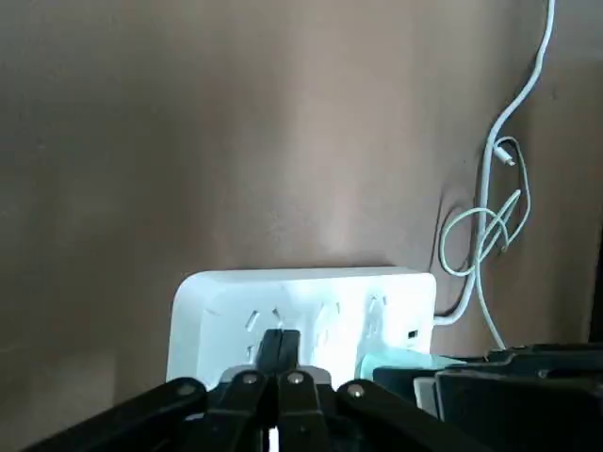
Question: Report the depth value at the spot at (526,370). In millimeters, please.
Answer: 167 mm from the camera.

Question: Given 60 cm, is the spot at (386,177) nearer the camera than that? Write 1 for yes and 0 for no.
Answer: 1

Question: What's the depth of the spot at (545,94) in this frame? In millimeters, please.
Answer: Maybe 495 mm.

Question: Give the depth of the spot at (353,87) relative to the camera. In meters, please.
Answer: Roughly 0.227 m from the viewpoint.

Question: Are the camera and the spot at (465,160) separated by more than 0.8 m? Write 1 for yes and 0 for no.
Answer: 0

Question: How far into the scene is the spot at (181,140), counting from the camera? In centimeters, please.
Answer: The spot at (181,140) sits about 15.5 cm away.

